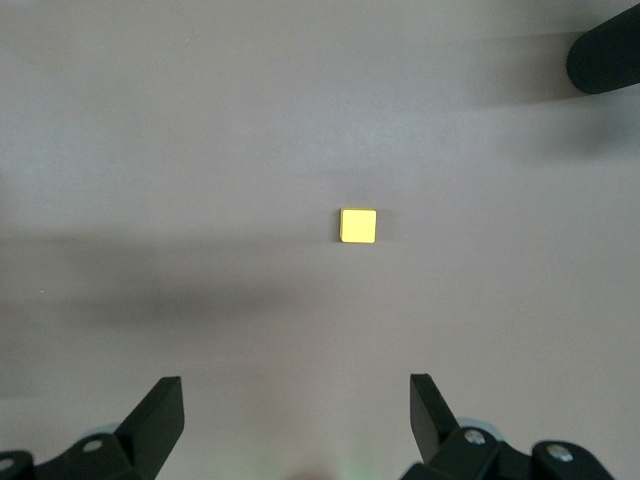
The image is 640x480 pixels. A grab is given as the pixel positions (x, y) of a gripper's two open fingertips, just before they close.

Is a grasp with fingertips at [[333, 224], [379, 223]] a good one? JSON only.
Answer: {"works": true}

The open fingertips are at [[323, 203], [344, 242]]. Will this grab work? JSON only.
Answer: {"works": false, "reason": "slips"}

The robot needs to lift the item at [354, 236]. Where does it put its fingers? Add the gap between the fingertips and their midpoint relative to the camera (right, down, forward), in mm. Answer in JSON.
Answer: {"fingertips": [[334, 224], [379, 224]], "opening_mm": 72, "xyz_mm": [54, -28, 617]}

